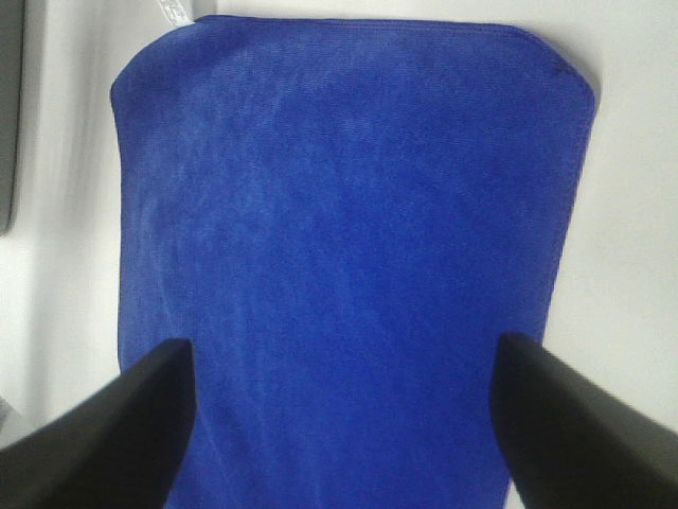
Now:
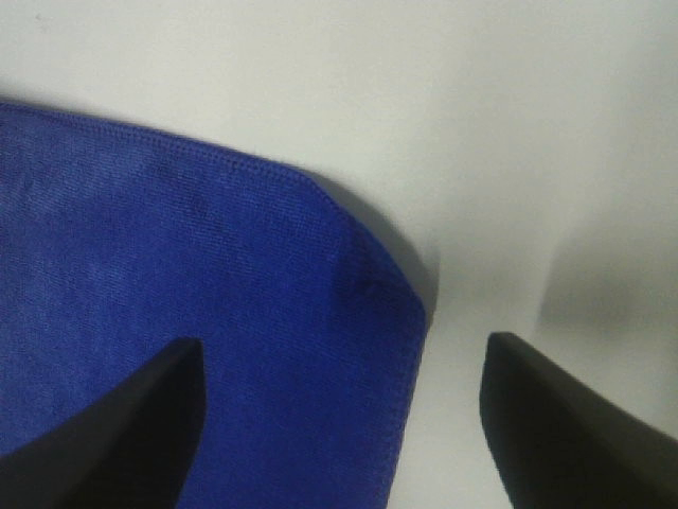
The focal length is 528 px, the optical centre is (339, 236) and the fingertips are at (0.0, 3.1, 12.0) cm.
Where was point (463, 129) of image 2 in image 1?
out of view
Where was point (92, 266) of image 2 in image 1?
[346, 121]
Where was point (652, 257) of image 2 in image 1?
out of view
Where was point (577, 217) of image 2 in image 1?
out of view
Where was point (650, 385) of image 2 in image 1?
out of view
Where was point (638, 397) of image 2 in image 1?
out of view
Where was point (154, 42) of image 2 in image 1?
out of view
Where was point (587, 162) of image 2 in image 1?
out of view
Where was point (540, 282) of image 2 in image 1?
out of view
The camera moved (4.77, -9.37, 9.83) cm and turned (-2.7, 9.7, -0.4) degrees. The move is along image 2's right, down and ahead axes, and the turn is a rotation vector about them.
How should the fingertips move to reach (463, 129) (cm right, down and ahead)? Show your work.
Same point in image 1: out of view, so can't triangulate
Depth ~ 14.5 cm
Right of the camera = (x - centre x) * depth / focal length = (463 - 339) * 14.5 / 528 = 3.4 cm
Down from the camera = (y - centre y) * depth / focal length = (129 - 236) * 14.5 / 528 = -2.9 cm
From the fingertips = (right, down, depth) - fingertips = (3.4, -2.9, 14.5) - (0.0, 3.1, 12.0) = (3.4, -6.0, 2.5) cm
Would the fingertips close on that exact spot? no
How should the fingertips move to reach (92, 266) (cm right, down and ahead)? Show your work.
Same point in image 1: (346, 121)
Lens distortion: small
With the camera's turn undone = (346, 121) rotated by (2.7, -9.7, 0.4) degrees = (256, 93)
Disparity in y = 93 - 266 = -173 px
Pixels from centre = 93 - 236 = -143 px
Depth = (focal length * move down - pixels from centre * move ahead) / disparity = (528 * (-9.37) - (-143) * 9.83) / (-173) = (-4947.36 - (-1405.69)) / (-173) = -3541.67 / (-173) = 20.5 cm
Right of the camera = (x - centre x) * depth / focal length = (92 - 339) * 20.5 / 528 = -9.6 cm
Down from the camera = (y - centre y) * depth / focal length = (266 - 236) * 20.5 / 528 = 1.2 cm
From the fingertips = (right, down, depth) - fingertips = (-9.6, 1.2, 20.5) - (0.0, 3.1, 12.0) = (-9.6, -1.9, 8.5) cm
Would the fingertips close on that exact spot? no
